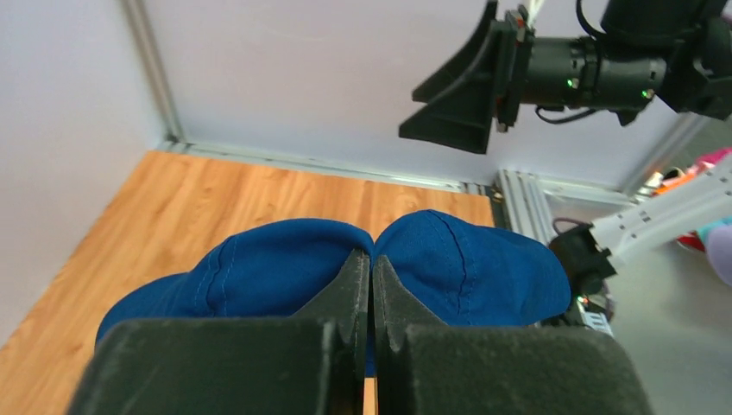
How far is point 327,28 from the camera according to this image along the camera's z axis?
2.111 feet

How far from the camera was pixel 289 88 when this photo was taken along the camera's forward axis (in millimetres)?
733

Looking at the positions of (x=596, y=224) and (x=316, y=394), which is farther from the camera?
(x=596, y=224)

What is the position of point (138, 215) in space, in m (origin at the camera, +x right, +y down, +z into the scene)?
(-0.406, 0.008, 0.640)

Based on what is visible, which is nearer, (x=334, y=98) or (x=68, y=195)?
(x=68, y=195)

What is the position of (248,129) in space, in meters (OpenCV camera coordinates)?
(-0.271, -0.178, 0.810)

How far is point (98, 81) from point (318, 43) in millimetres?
361

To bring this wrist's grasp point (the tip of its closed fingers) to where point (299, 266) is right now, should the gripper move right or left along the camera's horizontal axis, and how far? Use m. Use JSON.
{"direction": "left", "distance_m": 0.027}

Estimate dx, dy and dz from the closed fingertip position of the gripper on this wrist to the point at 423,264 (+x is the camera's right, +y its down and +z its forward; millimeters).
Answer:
(21, 3, 2)

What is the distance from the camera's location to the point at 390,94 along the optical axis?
2.396ft

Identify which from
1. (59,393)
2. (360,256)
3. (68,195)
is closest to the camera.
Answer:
(360,256)

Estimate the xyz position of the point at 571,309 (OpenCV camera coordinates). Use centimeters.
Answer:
(32.9, 16.3, 61.1)

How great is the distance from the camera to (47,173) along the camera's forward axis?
0.52 metres

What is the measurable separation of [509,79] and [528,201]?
0.56 m

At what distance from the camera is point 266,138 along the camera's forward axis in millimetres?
828

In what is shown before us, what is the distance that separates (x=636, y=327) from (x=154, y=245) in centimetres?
81.0

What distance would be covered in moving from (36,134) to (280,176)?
1.207 feet

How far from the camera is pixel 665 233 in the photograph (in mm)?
478

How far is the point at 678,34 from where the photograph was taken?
26.9 centimetres

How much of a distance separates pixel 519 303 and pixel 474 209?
60.6 cm

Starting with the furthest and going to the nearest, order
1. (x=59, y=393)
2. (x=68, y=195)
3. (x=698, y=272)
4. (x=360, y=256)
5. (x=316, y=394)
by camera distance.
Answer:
(x=698, y=272), (x=68, y=195), (x=59, y=393), (x=360, y=256), (x=316, y=394)

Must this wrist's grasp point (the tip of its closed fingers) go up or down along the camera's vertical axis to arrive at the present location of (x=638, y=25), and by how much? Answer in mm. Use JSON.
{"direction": "up", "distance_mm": 153}

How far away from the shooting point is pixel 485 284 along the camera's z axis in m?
0.16

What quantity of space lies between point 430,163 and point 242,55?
44.6 centimetres

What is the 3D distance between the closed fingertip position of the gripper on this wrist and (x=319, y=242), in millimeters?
21

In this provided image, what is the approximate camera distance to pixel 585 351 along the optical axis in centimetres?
3.3

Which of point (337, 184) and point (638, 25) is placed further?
point (337, 184)
